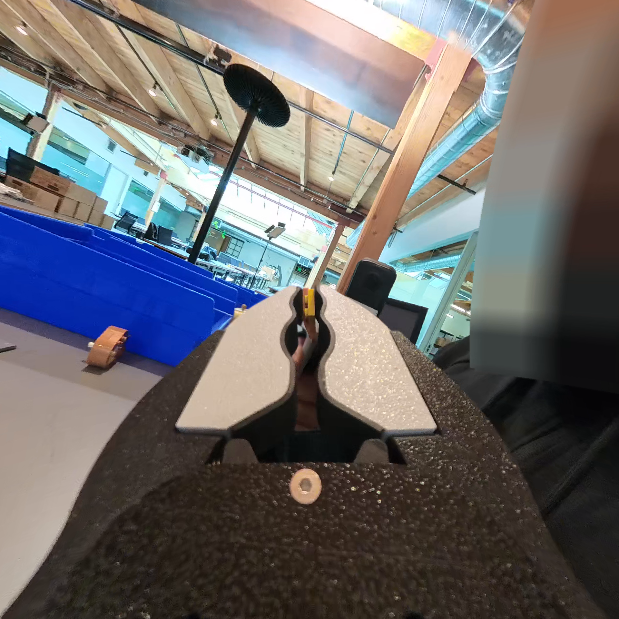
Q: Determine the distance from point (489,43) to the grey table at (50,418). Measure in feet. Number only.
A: 7.6
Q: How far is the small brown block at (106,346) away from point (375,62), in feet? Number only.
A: 8.6
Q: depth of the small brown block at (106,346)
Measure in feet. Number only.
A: 0.8
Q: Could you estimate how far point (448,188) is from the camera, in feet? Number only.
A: 13.3
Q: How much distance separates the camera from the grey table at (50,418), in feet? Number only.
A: 0.6
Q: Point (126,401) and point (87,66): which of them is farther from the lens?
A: point (87,66)
